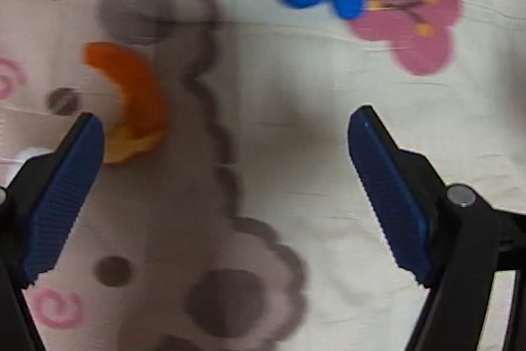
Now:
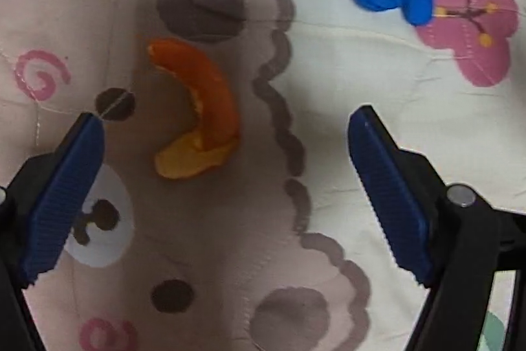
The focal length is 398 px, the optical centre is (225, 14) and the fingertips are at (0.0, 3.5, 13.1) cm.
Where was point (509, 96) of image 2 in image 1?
[455, 84]
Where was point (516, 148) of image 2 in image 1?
[466, 135]
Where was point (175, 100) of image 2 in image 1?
[111, 95]
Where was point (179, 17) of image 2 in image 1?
[115, 23]
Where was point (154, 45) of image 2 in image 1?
[93, 48]
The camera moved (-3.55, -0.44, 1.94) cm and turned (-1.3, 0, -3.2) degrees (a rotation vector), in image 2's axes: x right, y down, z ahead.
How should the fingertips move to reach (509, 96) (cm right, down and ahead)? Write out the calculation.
Match in image 1: (455, 84)
Lens distortion: too large to triangulate
Depth ≈ 19.2 cm
Right of the camera ≈ 17.2 cm
Down from the camera ≈ 5.0 cm
Offset = (right, down, depth) − fingertips = (17.2, 5.0, 19.2) − (0.0, 3.5, 13.1) = (17.2, 1.5, 6.1) cm
Between the fingers? no
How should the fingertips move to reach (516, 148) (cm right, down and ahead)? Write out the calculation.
Match in image 1: (466, 135)
Lens distortion: too large to triangulate
Depth ≈ 18.2 cm
Right of the camera ≈ 17.5 cm
Down from the camera ≈ 8.1 cm
Offset = (right, down, depth) − fingertips = (17.5, 8.1, 18.2) − (0.0, 3.5, 13.1) = (17.5, 4.6, 5.1) cm
Between the fingers? no
